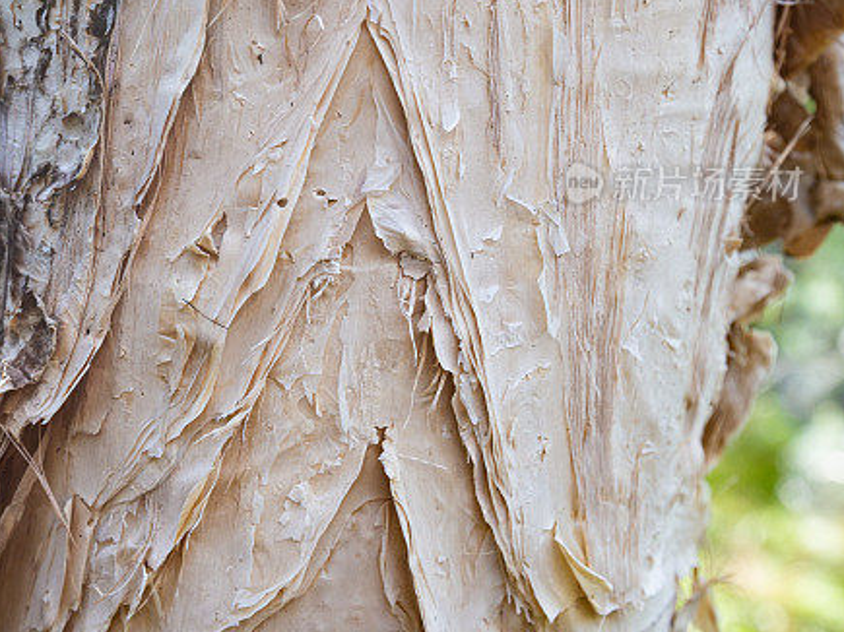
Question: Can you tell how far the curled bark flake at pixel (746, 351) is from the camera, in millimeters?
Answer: Its depth is about 517mm.

